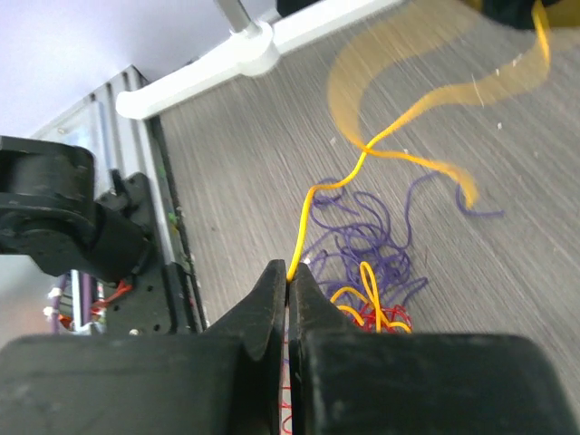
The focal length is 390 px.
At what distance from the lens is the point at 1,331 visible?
434 millimetres

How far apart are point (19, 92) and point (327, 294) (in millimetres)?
526

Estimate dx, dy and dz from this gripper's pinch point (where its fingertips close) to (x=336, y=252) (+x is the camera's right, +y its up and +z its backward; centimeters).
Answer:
(3.9, -0.8, -16.6)

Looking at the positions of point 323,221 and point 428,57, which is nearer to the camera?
point 323,221

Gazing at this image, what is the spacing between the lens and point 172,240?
0.391 meters

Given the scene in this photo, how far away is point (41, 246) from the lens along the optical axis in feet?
0.940

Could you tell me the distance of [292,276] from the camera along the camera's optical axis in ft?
0.402

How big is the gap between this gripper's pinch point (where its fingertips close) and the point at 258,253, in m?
0.198

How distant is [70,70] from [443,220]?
0.532m

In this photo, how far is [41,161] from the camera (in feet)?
0.947

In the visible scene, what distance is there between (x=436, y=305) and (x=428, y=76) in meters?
0.209

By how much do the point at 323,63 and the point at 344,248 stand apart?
0.702ft

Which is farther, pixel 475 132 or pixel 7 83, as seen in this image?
pixel 7 83

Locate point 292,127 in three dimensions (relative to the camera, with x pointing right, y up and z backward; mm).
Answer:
(3, 90, -394)

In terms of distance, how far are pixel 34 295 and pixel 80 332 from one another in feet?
0.316

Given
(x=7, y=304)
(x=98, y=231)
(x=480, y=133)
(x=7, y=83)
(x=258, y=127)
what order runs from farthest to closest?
(x=7, y=83) > (x=7, y=304) > (x=258, y=127) > (x=98, y=231) > (x=480, y=133)

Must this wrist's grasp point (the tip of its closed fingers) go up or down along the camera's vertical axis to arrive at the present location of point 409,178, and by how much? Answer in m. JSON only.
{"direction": "up", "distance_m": 0.052}

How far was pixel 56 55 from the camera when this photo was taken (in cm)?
52.3

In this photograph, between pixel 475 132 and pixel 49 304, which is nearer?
pixel 475 132

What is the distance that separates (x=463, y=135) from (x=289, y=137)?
16.0cm

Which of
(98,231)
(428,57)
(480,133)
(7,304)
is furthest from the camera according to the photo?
(7,304)

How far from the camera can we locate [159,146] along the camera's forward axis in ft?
1.533

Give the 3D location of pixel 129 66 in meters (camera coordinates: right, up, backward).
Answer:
(-0.233, 0.219, -0.570)

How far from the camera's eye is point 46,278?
0.441 metres

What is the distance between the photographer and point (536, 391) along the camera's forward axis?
0.102ft

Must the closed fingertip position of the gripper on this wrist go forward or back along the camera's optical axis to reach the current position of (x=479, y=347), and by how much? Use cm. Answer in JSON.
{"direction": "back", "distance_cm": 11.6}

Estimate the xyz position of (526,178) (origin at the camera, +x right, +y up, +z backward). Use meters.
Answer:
(0.171, 0.028, -0.280)
